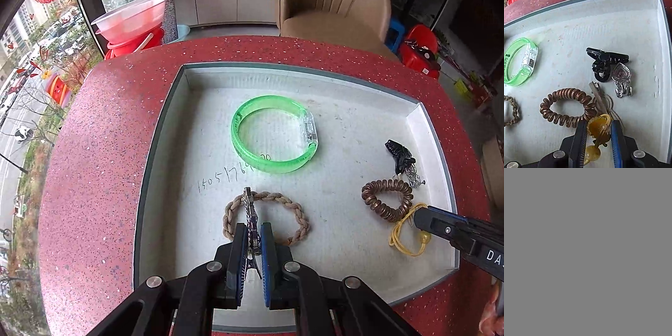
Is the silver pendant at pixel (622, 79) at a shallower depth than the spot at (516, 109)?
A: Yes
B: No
A
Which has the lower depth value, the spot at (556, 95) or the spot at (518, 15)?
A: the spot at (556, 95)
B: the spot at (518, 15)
A
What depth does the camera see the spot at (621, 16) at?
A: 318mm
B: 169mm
B
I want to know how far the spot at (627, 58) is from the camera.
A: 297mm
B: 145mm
B
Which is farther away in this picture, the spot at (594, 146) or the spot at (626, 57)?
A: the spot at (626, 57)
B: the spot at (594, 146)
A
